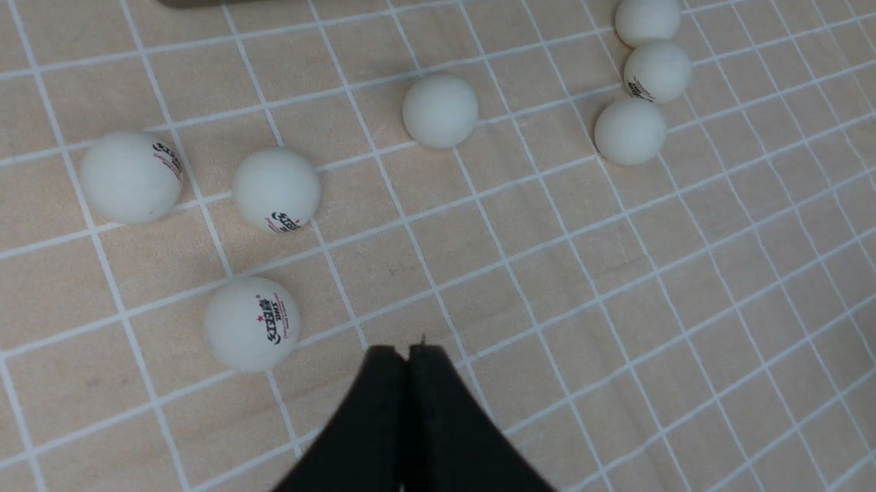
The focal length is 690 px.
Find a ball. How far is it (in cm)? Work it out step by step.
Location: (130, 173)
Edge pixels: (80, 179), (181, 175)
Apparent size = sqrt((181 - 80)^2 + (179 - 175)^2) = 101 px
Real size ≈ 4.0 cm
Depth = focal length * real size / apparent size = 690 * 4.0 / 101 = 27.3 cm
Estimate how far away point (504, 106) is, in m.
0.417
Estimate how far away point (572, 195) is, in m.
0.417
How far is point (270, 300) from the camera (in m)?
0.284
